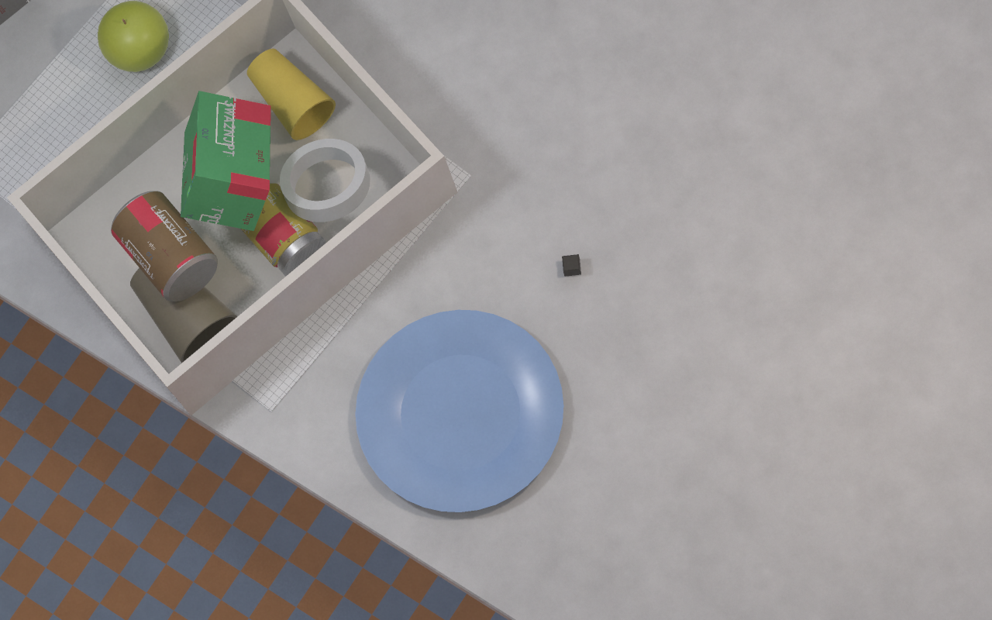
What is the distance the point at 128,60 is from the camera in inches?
126.28

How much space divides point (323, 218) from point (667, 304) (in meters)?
0.401

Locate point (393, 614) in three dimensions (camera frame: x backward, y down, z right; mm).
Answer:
(-3759, 417, -141)

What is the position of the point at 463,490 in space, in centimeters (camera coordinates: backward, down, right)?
(-305.4, 20.1, -3.7)

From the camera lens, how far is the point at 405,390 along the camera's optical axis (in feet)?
10.183

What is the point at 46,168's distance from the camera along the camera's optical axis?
10.204 ft

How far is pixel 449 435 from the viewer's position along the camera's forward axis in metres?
3.083

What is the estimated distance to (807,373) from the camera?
306.1 centimetres

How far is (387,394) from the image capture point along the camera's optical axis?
122.00 inches

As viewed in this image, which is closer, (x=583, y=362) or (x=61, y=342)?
(x=583, y=362)

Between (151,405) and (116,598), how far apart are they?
280 mm

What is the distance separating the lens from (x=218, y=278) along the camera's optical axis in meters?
3.172

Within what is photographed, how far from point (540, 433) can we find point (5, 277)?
66.4 cm

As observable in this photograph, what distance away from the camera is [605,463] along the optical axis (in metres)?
3.056

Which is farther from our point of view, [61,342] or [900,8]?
[61,342]

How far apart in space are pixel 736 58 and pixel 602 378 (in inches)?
16.29

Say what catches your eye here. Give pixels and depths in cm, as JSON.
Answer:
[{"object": "cube", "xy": [571, 265], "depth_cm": 311.0}, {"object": "box", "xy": [226, 161], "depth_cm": 304.6}]
